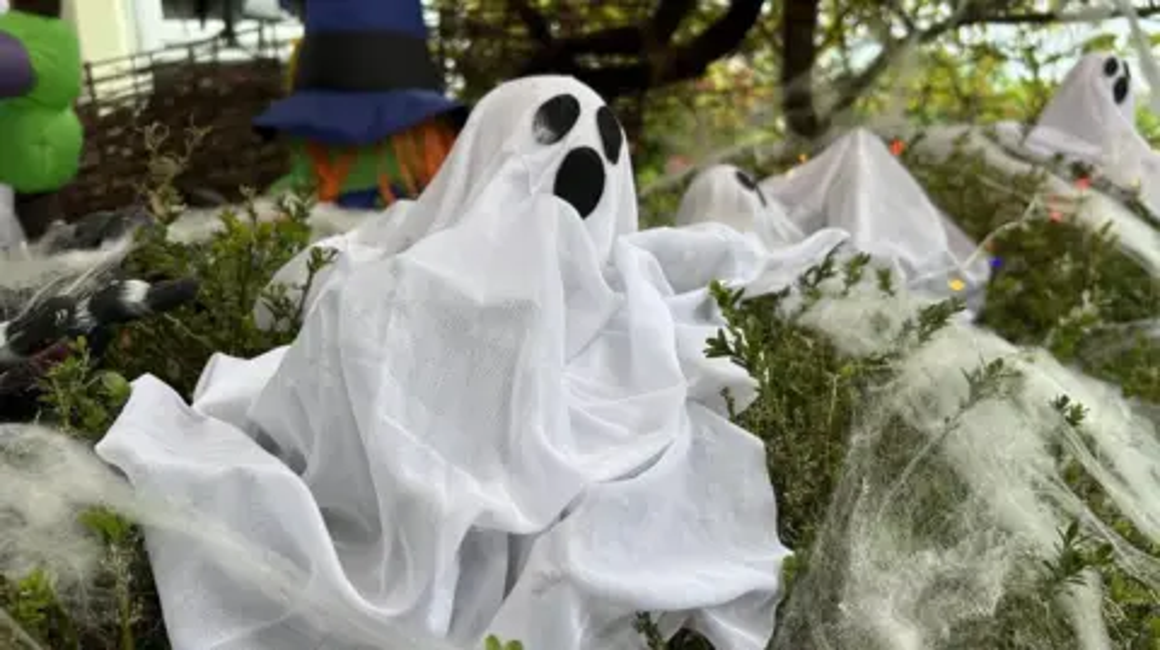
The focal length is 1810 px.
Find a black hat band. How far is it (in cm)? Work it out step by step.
Pixel: (366, 61)
Edges: (298, 59), (438, 68)
Size in the image = √((438 − 298)² + (68 − 59)²) = 140 px
Physical size ≈ 32.3 cm
Distance = focal length × physical size / size in the image = 1810 × 32.3 / 140 = 417.6 cm
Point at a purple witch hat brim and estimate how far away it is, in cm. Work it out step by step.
Pixel: (354, 114)
Edges: (254, 122), (465, 107)
Size in the image = √((465 − 254)² + (122 − 107)²) = 212 px
Physical size ≈ 47.5 cm
Distance = focal length × physical size / size in the image = 1810 × 47.5 / 212 = 405.5 cm
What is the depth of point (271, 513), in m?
2.590
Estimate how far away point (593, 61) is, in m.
5.544
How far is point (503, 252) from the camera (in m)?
2.837
